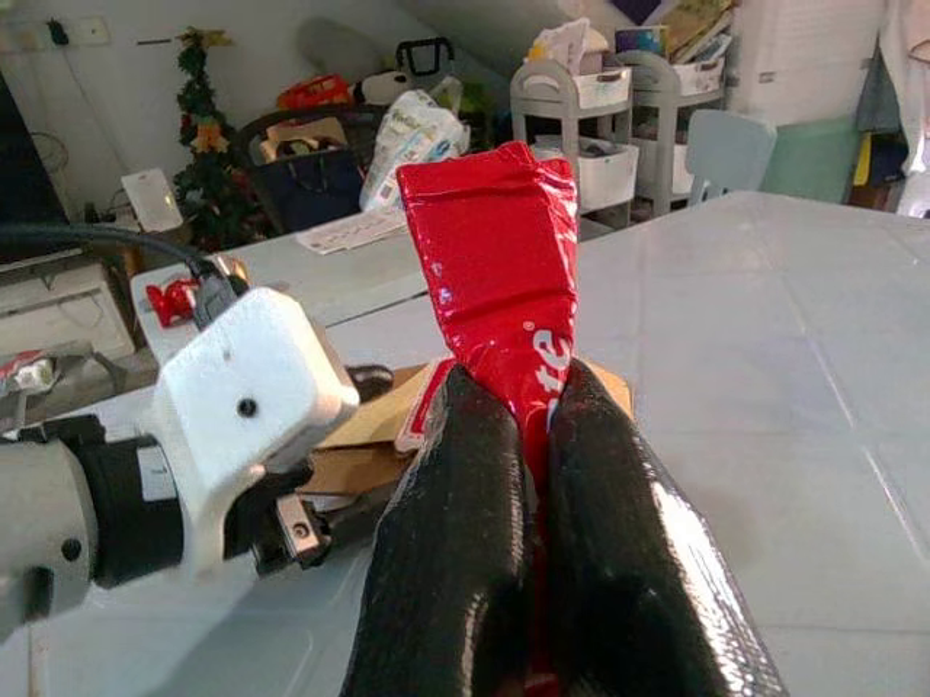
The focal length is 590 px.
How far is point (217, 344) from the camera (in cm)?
17.8
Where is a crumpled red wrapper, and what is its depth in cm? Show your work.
Location: (493, 249)
Edge pixels: (442, 333), (577, 302)
Size in the image = sqrt((577 - 442)^2 + (333 - 302)^2) = 139 px
Actual size ≈ 2.1 cm
Distance from the camera = focal length * actual size / size in the image = 590 * 2.1 / 139 = 8.9 cm
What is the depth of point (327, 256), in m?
1.365
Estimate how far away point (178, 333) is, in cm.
109.0
